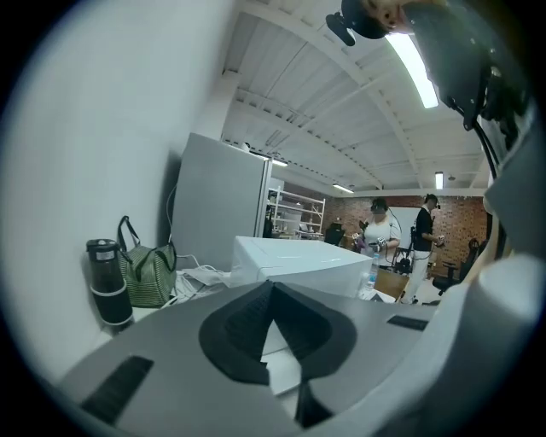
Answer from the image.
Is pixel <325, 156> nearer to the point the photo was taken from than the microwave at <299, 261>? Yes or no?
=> No.
